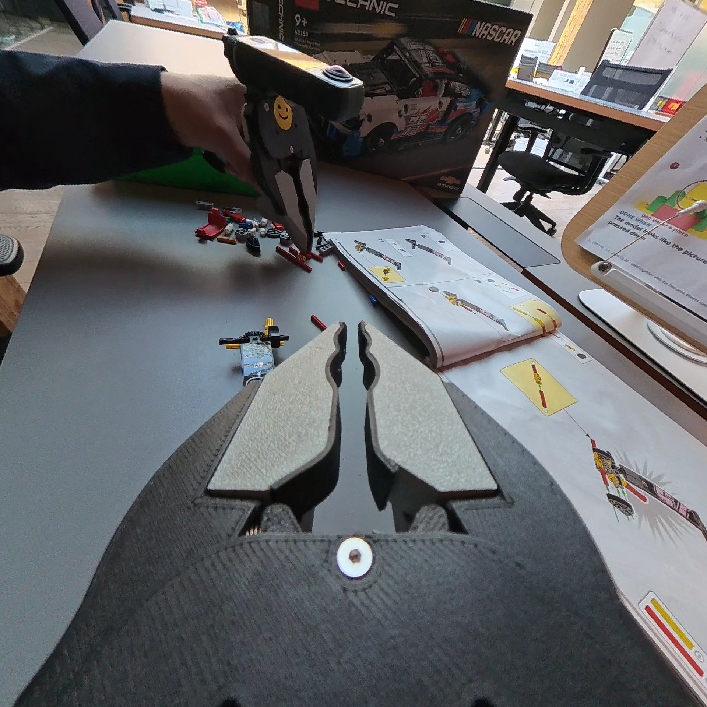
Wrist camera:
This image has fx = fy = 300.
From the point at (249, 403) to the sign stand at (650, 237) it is 43.6 centimetres.
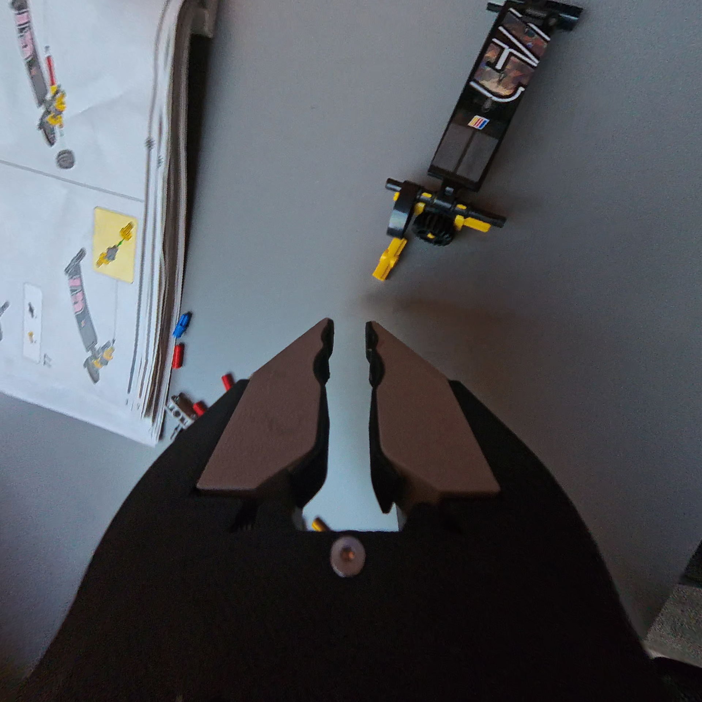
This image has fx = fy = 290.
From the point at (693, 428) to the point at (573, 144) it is 15.1 centimetres.
